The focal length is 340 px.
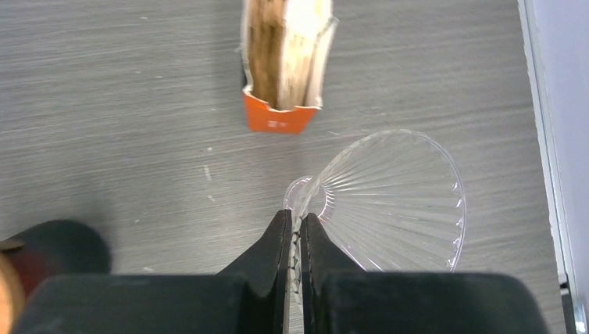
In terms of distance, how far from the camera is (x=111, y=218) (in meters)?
0.34

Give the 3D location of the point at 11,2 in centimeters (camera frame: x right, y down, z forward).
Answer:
(-28.5, -16.5, 35.1)

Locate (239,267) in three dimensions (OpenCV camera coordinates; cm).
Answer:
(-1.4, 2.5, 8.5)

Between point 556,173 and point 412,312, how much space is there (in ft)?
1.68

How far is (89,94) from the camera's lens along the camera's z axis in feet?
1.15

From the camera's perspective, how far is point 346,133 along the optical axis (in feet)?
1.21

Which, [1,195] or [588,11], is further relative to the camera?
[588,11]

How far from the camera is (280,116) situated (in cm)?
25.5

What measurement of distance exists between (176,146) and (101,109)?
0.278 feet

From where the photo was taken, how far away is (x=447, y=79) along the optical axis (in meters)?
0.38

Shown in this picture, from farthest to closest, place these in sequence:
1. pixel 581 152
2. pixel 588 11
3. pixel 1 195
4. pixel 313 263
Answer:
pixel 581 152 > pixel 588 11 > pixel 1 195 > pixel 313 263

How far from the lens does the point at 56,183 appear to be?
13.46 inches

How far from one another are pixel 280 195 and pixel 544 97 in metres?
0.36

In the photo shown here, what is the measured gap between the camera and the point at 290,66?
0.24 metres

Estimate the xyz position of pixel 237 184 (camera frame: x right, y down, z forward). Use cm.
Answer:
(-5.9, 1.9, 35.6)

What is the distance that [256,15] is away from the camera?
248mm

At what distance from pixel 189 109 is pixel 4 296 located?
0.22m

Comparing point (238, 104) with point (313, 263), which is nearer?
point (313, 263)

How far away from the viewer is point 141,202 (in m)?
0.35

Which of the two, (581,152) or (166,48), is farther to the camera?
(581,152)

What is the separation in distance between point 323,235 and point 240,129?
10.45 inches

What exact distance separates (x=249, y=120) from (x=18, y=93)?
9.39 inches

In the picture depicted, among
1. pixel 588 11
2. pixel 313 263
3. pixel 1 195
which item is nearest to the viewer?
pixel 313 263
